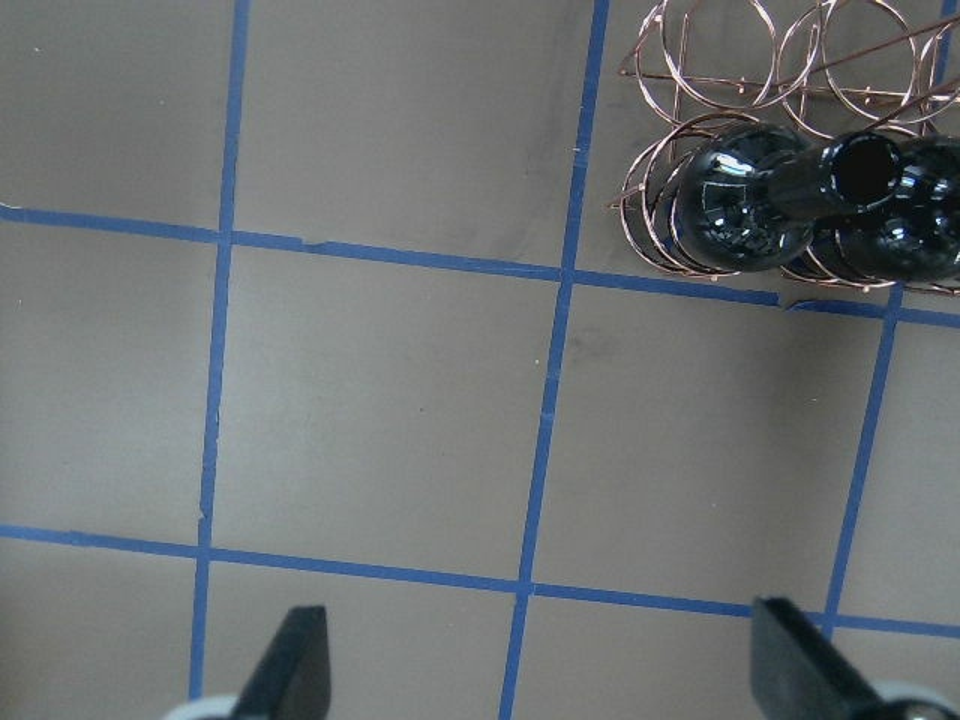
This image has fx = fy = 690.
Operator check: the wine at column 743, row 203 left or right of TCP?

Right.

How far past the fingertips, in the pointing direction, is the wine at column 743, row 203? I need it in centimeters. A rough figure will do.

17 centimetres.

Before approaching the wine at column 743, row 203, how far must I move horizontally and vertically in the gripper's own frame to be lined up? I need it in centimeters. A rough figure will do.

Right 11 centimetres, up 12 centimetres.

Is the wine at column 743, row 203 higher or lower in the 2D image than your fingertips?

Higher.

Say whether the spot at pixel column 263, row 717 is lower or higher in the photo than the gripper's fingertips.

Lower.

